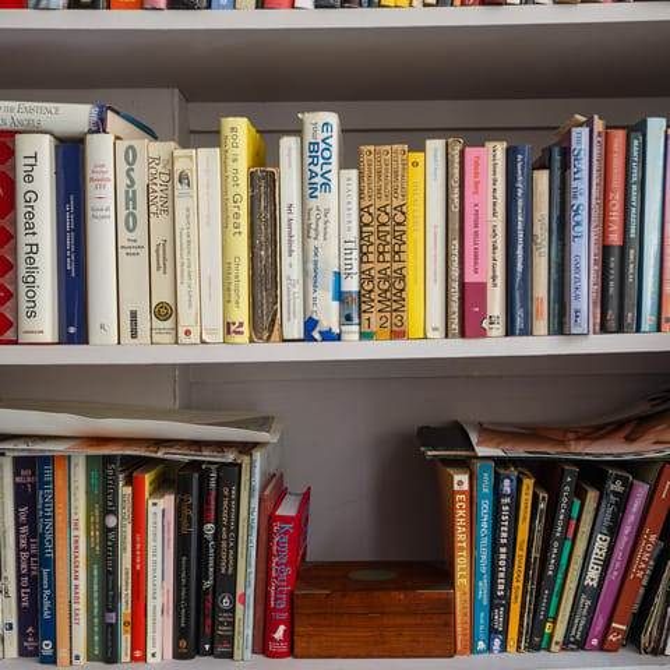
**Question:** depth of the white book seen at <320, 221>
I need it in m. Answer in JSON.
**Answer:** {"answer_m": 1.21}

**Question:** distance from camera to the yellow book seen at <237, 222> (m)? Answer in JSON.
**Answer:** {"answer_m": 1.21}

**Question:** Distance of the spot at pixel <70, 517> from the lens (m)? Answer in JSON.
**Answer:** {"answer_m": 1.25}

**Question:** How far does the camera sit from the blue book seen at <649, 221> (m)? Answer in JSON.
**Answer:** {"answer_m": 1.21}

**Question:** From this vantage point, how far off is the orange book seen at <457, 545> (m)? Answer in JSON.
**Answer:** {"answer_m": 1.26}

